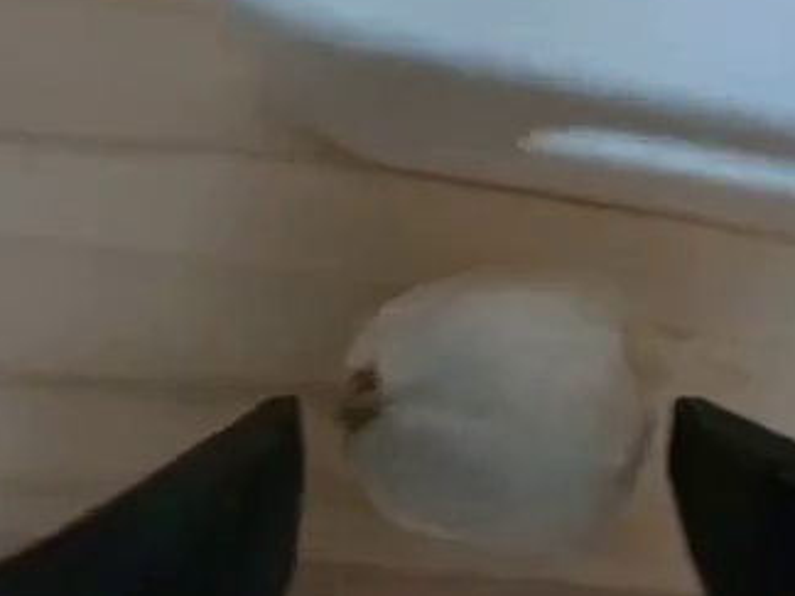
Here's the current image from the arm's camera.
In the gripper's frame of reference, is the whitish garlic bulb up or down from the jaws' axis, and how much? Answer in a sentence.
Shift 0.5cm up to line up.

